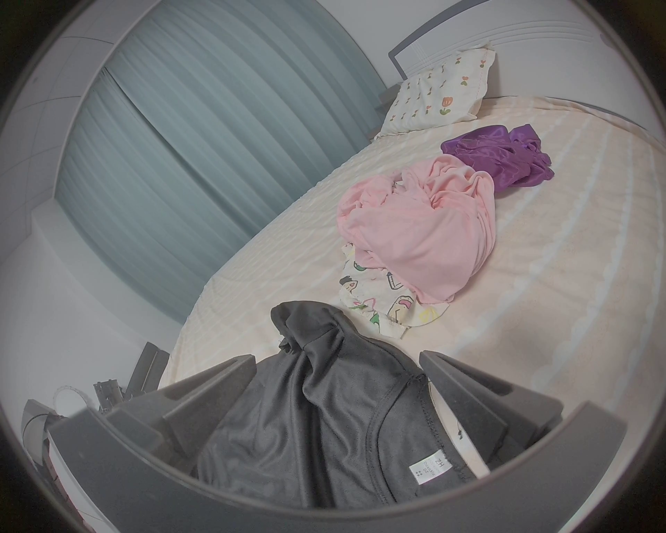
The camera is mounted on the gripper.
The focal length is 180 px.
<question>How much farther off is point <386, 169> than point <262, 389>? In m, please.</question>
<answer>Approx. 0.287 m.</answer>
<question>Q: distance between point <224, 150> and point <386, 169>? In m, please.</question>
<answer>Approx. 1.251 m.</answer>
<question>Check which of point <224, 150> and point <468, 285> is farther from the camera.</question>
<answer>Point <224, 150>.</answer>
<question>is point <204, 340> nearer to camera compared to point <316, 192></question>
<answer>Yes.</answer>
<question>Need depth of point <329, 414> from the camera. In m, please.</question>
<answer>Approx. 0.164 m.</answer>
